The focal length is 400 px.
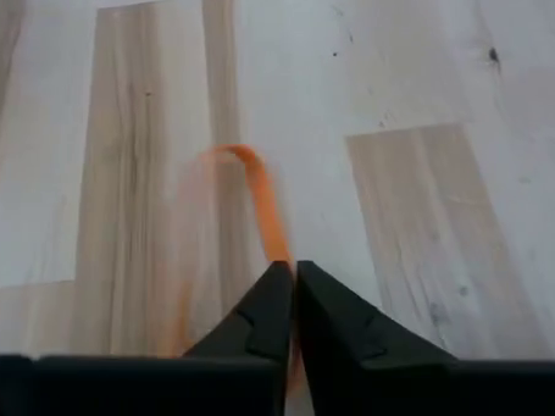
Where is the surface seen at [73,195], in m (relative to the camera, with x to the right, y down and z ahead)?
(-0.061, -0.004, 0.114)

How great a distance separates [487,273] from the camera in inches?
4.00

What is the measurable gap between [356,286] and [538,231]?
49 mm

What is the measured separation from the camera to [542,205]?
108mm

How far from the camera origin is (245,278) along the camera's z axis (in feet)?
0.342

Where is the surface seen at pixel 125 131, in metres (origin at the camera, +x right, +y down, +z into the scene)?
(-0.048, -0.024, 0.121)

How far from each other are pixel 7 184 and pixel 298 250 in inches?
3.56

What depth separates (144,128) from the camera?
0.398ft

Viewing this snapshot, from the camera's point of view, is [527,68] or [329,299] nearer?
[329,299]

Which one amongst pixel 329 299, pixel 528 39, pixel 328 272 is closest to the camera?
pixel 329 299

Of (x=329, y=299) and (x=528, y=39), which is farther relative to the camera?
(x=528, y=39)

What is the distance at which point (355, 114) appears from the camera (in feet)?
0.390

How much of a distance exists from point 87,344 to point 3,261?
3.6 centimetres

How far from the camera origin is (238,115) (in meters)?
0.121

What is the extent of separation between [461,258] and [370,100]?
52mm

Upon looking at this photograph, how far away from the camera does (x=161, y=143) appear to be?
11.9cm

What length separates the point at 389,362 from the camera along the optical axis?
0.057 metres
